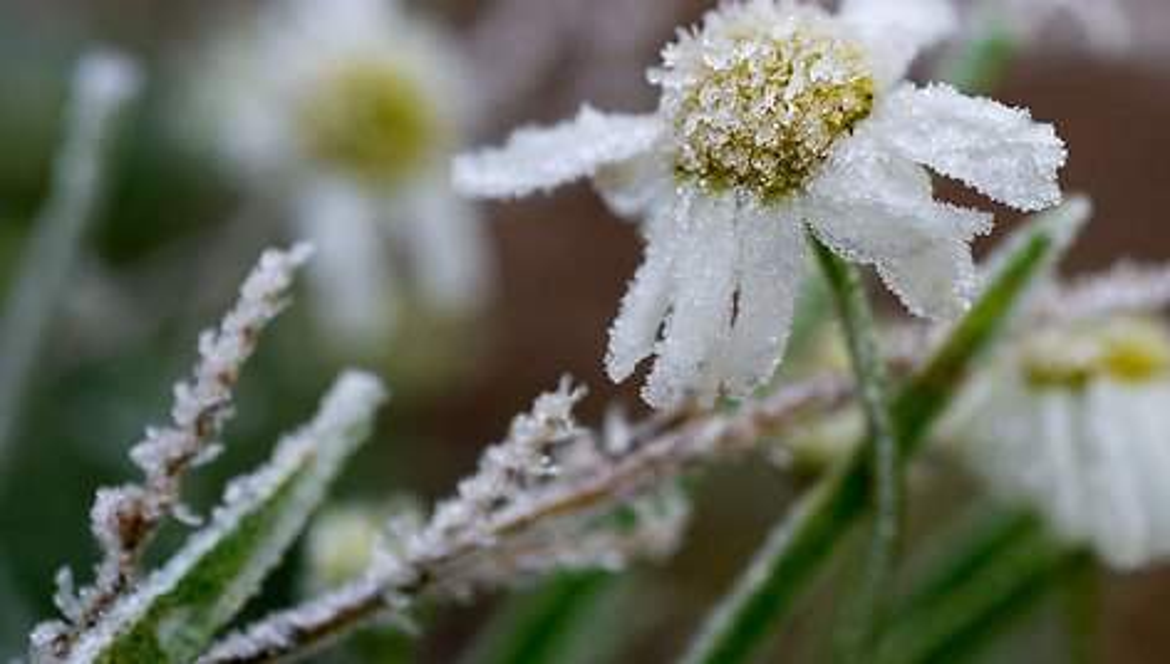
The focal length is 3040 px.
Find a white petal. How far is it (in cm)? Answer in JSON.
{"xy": [697, 301], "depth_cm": 13.9}
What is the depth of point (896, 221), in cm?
13.6
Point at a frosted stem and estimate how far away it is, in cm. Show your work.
Location: (172, 449)
Edge pixels: (58, 647), (296, 246)
Span in the image = sqrt((296 - 58)^2 + (647 - 246)^2) = 466 px
Physical span: about 2.2 cm
Depth = focal length * physical span / span in the image = 3040 * 2.2 / 466 = 14.4 cm
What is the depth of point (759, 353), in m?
0.137
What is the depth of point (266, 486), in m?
0.147
